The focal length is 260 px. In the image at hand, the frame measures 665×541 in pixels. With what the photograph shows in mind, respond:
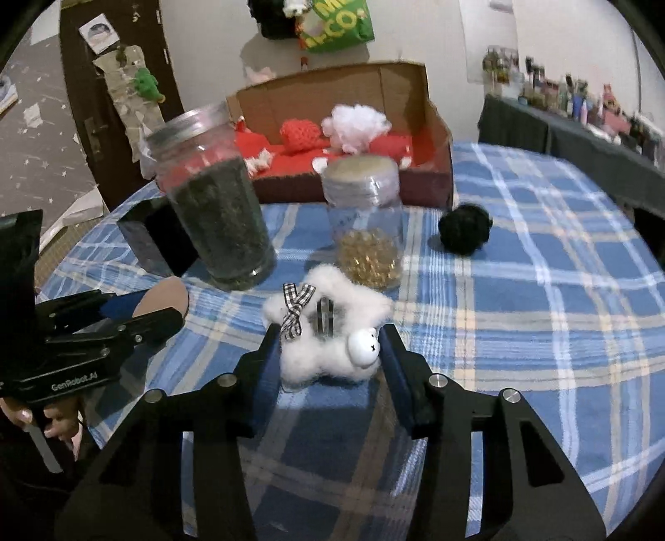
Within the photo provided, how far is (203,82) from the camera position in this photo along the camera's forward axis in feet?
3.871

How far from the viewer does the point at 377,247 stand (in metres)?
0.138

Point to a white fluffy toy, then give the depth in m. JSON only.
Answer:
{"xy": [328, 337], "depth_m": 0.110}

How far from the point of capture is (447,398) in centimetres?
6.2

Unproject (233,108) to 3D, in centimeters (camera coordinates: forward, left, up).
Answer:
(40.9, 18.9, 30.6)

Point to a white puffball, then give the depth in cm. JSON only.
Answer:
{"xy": [358, 123], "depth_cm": 32.3}

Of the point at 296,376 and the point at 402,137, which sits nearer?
the point at 296,376

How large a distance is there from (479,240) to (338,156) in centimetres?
26.1

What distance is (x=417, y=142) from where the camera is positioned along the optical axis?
13.84 inches

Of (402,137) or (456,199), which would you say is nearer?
(456,199)

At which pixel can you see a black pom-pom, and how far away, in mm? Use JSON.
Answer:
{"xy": [464, 229], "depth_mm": 158}

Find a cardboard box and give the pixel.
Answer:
[432,125]

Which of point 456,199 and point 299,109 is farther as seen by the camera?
point 299,109

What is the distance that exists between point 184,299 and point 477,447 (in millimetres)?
211

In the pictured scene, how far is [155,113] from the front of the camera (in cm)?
108.8

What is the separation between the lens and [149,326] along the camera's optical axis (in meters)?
0.136

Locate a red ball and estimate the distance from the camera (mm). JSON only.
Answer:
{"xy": [301, 133], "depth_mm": 365}

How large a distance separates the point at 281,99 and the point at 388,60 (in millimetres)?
936

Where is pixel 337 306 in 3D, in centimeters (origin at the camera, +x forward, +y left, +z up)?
(12.1, -0.3, -1.9)

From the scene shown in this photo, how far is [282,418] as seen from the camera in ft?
0.358

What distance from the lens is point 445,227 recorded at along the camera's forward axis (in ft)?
0.547

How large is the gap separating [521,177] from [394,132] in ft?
0.771
